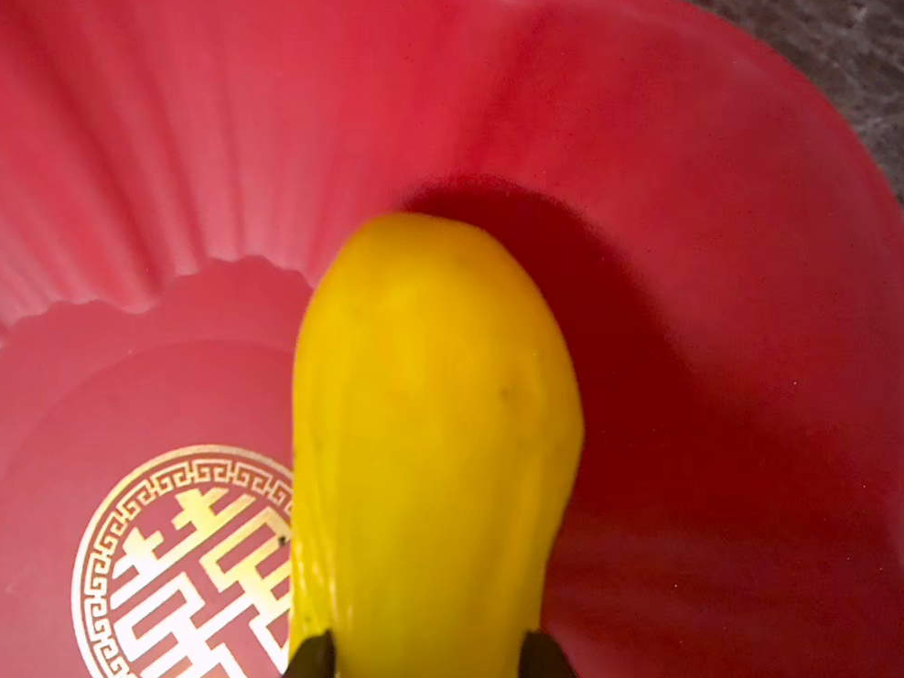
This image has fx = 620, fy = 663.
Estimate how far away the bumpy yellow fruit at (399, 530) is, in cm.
9.0
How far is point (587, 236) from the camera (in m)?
0.10
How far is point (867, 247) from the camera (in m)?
0.08
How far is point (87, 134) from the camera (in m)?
0.11
